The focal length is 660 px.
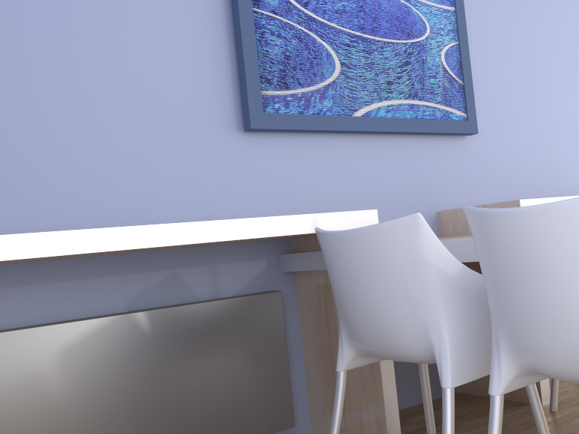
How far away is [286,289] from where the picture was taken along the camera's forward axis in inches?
101

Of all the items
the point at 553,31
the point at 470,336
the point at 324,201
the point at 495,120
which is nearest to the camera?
the point at 470,336

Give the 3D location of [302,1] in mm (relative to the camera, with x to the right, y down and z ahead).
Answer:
(55, -858, 2655)

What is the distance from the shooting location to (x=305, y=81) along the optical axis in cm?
263

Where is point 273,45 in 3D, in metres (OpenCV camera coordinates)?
(-0.06, -0.66, 2.56)

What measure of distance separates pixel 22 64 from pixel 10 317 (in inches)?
30.9

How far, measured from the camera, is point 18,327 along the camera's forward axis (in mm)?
2038

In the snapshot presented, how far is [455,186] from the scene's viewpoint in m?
3.13

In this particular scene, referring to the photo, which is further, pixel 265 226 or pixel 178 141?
pixel 178 141

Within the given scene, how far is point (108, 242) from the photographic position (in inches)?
68.7

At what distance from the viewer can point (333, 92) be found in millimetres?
2697

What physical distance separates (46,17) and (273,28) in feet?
2.68

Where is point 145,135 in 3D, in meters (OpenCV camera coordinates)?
(-0.49, -0.28, 2.32)

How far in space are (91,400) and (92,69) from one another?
3.51ft

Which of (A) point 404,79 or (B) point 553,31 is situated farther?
(B) point 553,31

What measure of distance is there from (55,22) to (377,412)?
1.66m

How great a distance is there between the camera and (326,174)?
272 centimetres

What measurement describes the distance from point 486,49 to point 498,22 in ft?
0.64

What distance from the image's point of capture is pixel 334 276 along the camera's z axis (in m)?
1.85

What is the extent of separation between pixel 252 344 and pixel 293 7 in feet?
4.31

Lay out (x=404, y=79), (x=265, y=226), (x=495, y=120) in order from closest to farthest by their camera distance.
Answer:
(x=265, y=226), (x=404, y=79), (x=495, y=120)

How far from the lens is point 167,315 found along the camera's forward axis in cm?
221

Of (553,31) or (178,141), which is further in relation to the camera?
(553,31)
